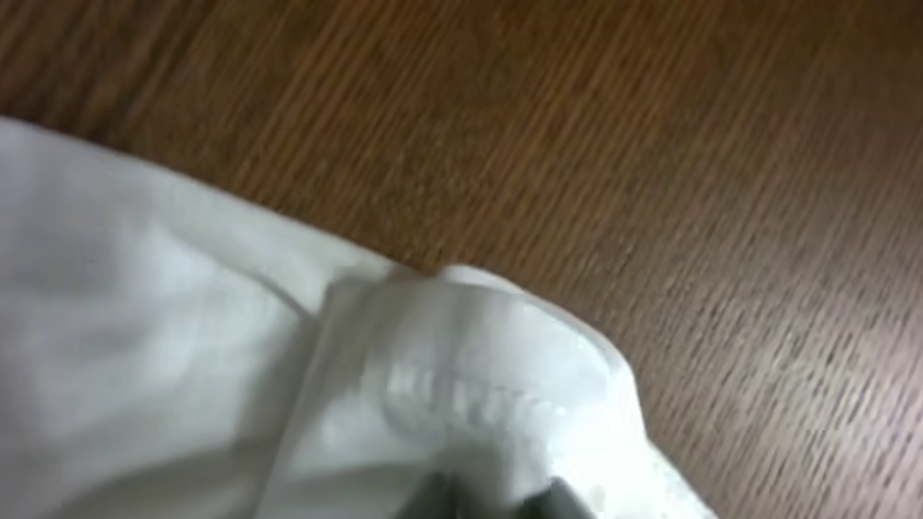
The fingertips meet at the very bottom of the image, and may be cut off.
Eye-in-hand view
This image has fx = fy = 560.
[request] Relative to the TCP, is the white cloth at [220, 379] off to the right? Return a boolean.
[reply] false
